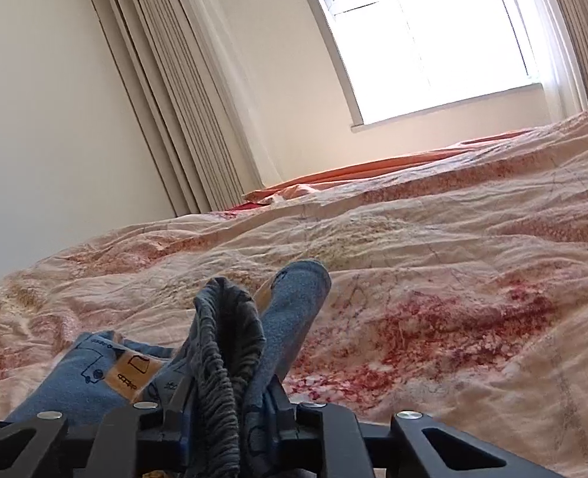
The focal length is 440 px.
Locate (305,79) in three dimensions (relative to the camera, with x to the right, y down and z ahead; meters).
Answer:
(0.095, -1.000, 2.650)

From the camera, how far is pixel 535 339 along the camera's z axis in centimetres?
21.9

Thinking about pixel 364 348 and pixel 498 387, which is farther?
pixel 364 348

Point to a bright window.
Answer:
[419, 10]

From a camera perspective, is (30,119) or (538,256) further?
(30,119)

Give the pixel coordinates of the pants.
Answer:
[224, 345]

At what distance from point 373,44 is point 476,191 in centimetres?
300.0

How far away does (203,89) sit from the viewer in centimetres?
264.7

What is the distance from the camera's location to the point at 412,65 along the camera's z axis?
3072mm

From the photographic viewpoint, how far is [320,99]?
267.3 cm

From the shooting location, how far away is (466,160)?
59.6 cm

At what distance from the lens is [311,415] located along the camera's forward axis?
9.5 centimetres

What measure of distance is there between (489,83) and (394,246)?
3178mm

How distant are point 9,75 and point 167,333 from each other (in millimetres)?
2161

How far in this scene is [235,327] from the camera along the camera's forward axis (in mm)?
135

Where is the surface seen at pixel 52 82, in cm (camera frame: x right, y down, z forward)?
(-131.4, -92.1, 210.7)

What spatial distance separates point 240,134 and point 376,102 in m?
0.971

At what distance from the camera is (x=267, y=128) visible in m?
2.776
